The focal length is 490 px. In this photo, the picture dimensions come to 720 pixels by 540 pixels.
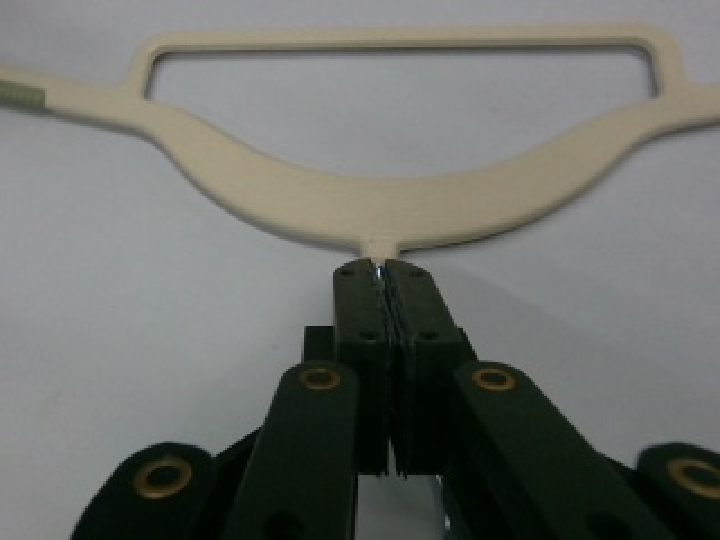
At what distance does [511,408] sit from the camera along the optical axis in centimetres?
6.3

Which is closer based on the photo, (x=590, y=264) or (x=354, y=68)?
(x=590, y=264)

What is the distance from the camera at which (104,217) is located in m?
0.125

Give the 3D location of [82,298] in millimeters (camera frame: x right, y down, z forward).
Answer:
(-69, 7, 117)

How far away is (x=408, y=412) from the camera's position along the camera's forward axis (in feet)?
0.244

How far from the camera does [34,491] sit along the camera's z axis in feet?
0.327

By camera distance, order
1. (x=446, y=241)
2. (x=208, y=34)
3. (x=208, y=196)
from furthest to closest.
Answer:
(x=208, y=34)
(x=208, y=196)
(x=446, y=241)

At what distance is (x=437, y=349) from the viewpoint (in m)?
0.073

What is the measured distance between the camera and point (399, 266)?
92 millimetres

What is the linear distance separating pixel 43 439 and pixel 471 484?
9.3 centimetres

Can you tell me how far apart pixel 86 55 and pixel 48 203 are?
0.053 meters

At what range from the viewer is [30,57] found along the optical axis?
0.149 meters

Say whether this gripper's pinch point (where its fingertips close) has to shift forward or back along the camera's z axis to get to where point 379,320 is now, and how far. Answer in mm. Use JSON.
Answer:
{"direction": "back", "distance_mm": 33}

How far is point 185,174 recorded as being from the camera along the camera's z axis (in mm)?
129

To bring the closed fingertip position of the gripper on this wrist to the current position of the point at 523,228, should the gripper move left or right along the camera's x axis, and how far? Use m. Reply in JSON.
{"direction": "right", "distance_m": 0.034}

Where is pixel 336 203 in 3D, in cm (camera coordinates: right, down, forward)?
(-0.5, -1.5, 10.8)

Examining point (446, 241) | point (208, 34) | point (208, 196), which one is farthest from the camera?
point (208, 34)

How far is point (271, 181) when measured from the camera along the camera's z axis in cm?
12.4

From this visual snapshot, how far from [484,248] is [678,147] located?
2.46 inches

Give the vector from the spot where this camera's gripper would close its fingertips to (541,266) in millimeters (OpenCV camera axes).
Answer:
(38, -9, 2)

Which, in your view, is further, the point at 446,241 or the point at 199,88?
the point at 199,88

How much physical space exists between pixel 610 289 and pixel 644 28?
0.080 metres

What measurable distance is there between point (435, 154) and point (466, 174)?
0.018m

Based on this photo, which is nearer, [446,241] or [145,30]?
[446,241]

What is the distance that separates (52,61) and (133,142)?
4.6 centimetres

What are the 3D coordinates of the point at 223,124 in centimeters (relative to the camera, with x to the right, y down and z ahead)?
(-3.8, -4.1, 13.5)

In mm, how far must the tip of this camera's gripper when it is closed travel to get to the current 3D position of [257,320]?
27
